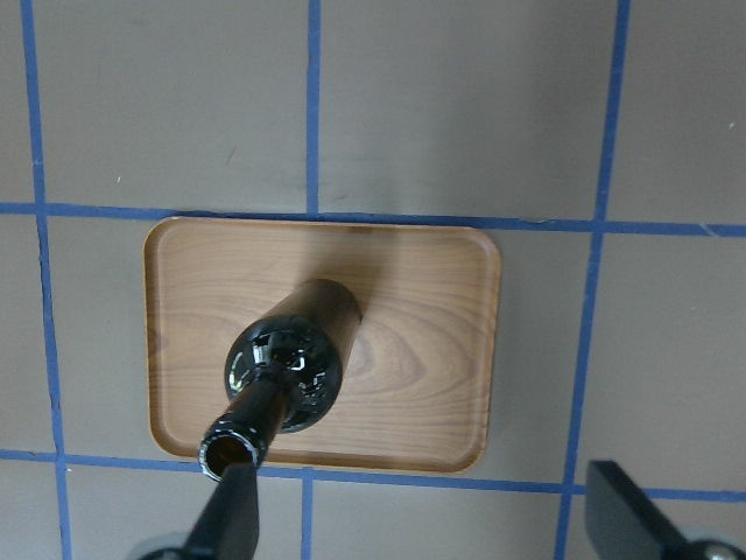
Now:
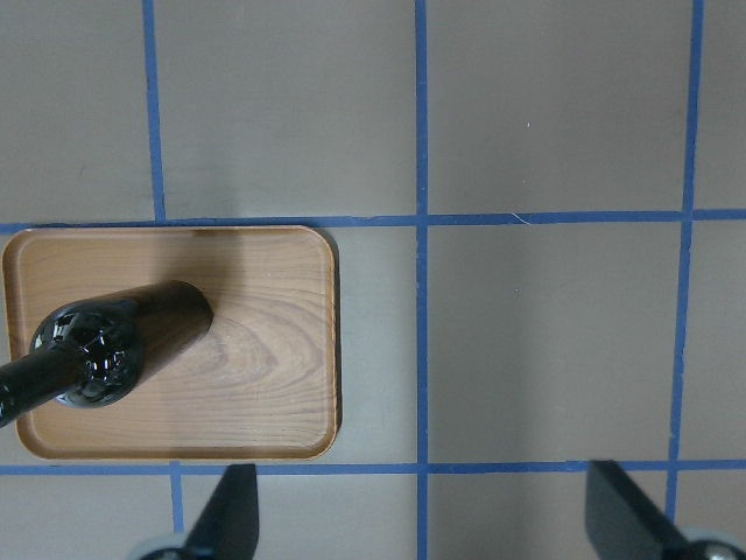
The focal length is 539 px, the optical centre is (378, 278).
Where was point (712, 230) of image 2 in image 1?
out of view
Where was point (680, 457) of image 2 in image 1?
out of view
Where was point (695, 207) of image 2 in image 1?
out of view
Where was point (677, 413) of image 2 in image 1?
out of view
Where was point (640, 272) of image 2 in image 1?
out of view
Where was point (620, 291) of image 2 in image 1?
out of view
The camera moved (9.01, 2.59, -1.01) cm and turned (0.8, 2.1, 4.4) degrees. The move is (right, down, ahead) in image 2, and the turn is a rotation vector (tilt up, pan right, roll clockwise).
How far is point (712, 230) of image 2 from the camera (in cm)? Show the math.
Same point in image 1: out of view, so can't triangulate
Depth by eye ≈ 49.5 cm
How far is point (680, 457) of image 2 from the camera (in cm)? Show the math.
Same point in image 1: out of view, so can't triangulate
Depth by eye ≈ 52.1 cm
